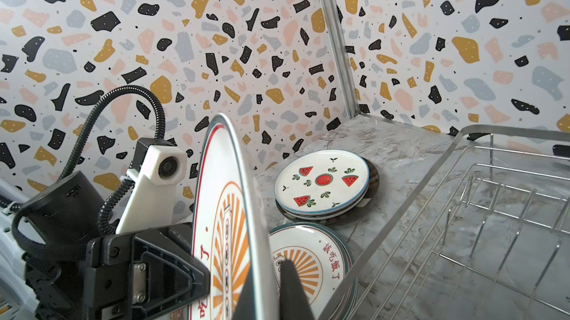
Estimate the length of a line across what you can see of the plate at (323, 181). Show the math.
True span ≈ 20.5 cm
Edge pixels: (275, 196), (368, 168)
Apparent span = √((368 − 275)² + (196 − 168)²) = 97 px
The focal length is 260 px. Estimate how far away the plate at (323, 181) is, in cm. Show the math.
Depth = focal length × true span / apparent span = 260 × 20.5 / 97 = 54.9 cm
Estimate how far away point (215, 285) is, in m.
0.171
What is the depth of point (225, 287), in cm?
15.4
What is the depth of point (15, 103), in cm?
56.4
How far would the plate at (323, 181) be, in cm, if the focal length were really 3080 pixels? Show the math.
Depth = focal length × true span / apparent span = 3080 × 20.5 / 97 = 650.9 cm
